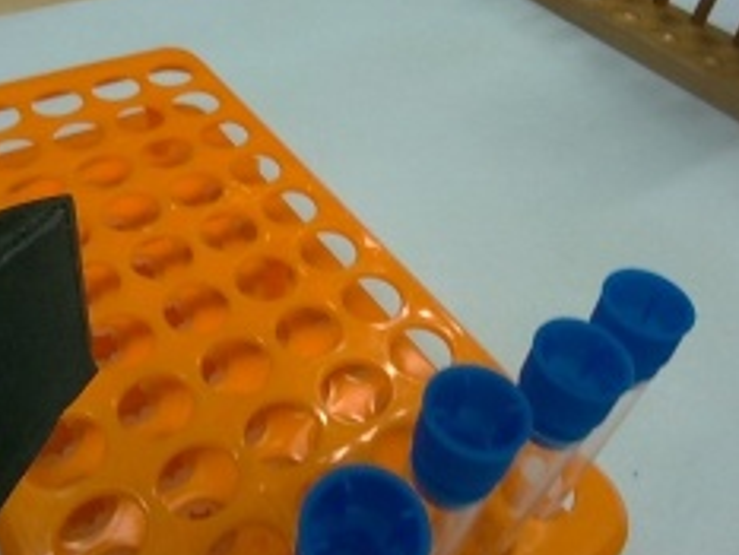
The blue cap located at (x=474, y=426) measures 1.4 centimeters across.
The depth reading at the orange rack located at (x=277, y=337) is 19.0 centimeters.
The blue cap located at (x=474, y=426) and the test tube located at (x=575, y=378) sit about 2.1 centimeters from each other.
